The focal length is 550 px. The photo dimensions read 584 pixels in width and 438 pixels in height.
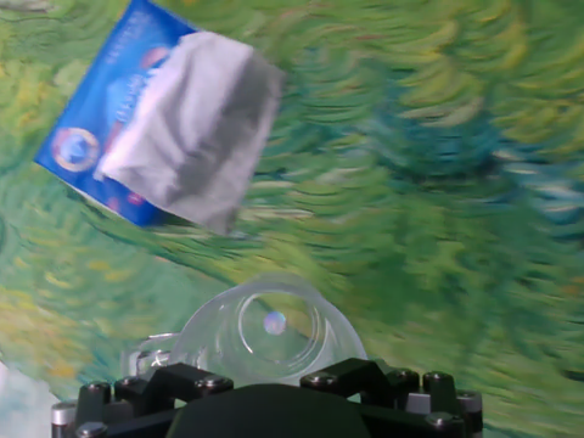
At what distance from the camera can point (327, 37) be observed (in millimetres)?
441

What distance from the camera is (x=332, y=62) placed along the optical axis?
1.409ft

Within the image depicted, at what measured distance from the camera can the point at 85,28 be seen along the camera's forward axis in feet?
1.559

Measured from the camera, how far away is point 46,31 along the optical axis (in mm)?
482

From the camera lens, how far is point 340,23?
42.8cm
